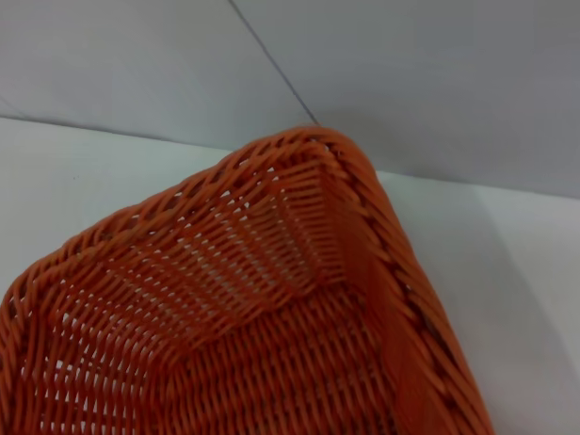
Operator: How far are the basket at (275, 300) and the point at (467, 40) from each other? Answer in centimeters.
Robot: 18 cm
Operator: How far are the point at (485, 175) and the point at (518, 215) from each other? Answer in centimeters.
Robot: 3 cm
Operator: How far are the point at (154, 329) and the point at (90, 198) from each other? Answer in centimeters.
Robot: 17 cm
